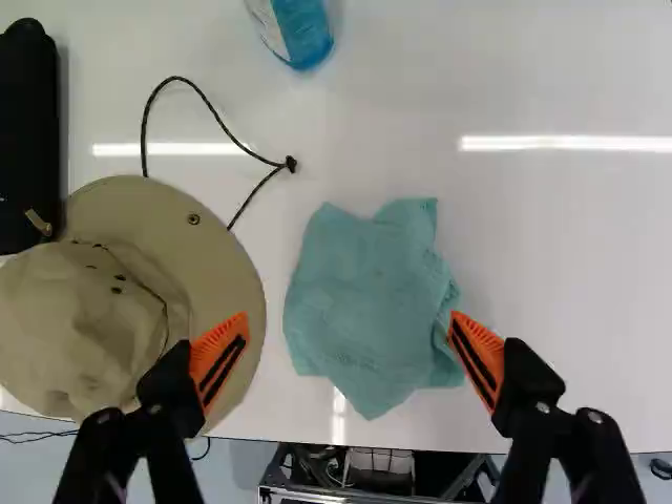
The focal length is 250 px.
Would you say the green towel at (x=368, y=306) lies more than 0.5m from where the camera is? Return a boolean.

false

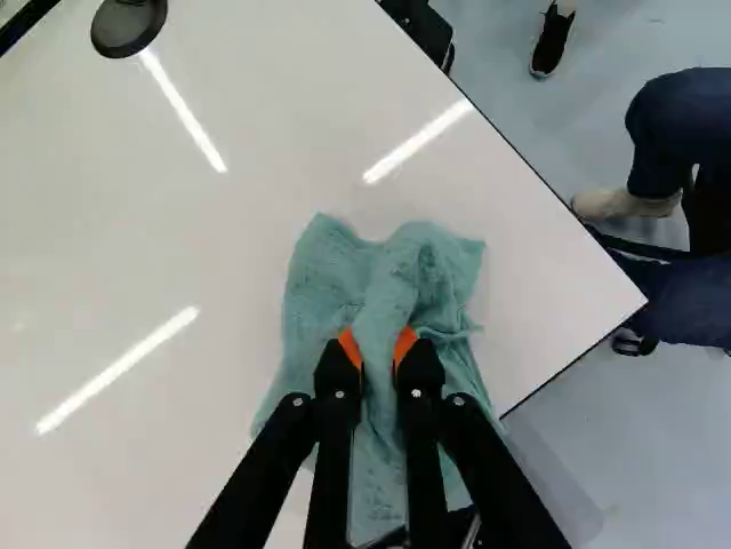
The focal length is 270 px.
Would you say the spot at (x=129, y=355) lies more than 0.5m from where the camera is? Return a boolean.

false

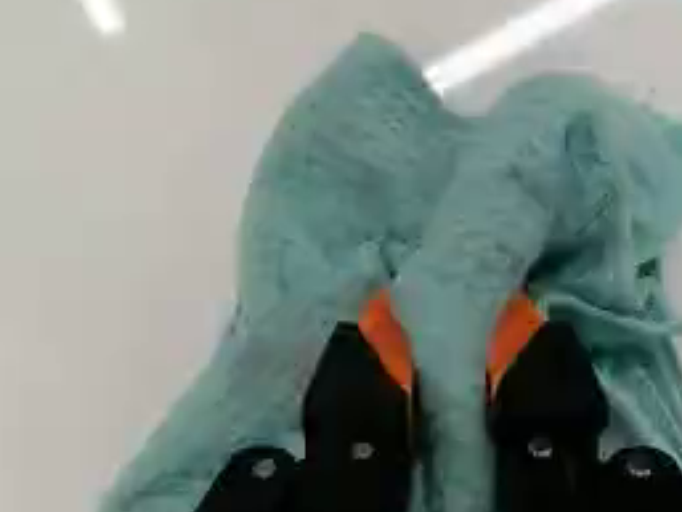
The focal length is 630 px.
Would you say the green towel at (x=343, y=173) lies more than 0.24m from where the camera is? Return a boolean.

false

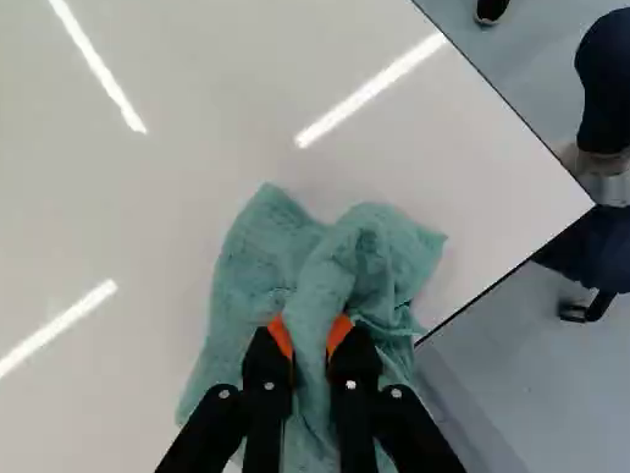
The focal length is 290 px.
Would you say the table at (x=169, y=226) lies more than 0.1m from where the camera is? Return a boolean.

true

